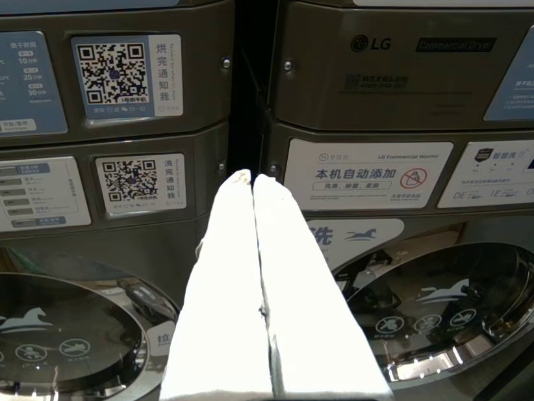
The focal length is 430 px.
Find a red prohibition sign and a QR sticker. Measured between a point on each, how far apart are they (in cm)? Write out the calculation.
Red prohibition sign: at (414, 179), depth ≈ 54.0 cm
QR sticker: at (141, 182), depth ≈ 51.7 cm
Offset in the image plane ≈ 34.5 cm
Depth offset = 54.0 - 51.7 = 2.3 cm
Distance = √(offset in the image plane² + depth offset²) = √(34.5² + 2.3²) = 34.6 cm
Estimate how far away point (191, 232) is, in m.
0.595
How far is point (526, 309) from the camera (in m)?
0.828
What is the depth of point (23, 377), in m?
0.825
